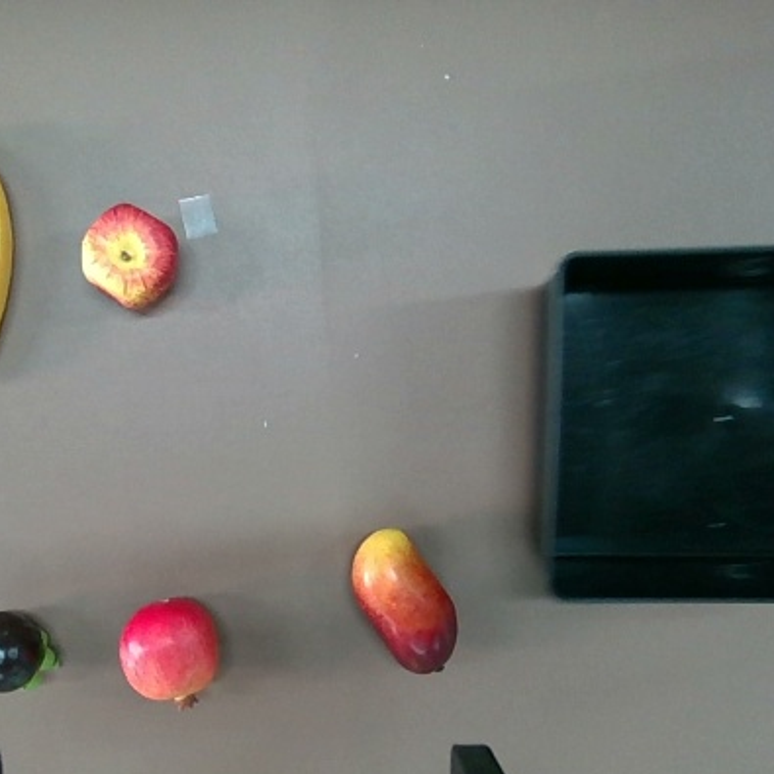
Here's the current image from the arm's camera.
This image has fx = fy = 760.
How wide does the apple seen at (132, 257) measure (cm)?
Approx. 6.8 centimetres
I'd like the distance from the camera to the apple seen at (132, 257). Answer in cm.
Approx. 53.3 centimetres
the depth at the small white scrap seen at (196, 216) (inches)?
Approx. 22.9 inches
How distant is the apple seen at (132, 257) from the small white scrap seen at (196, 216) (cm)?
Approx. 7.7 centimetres
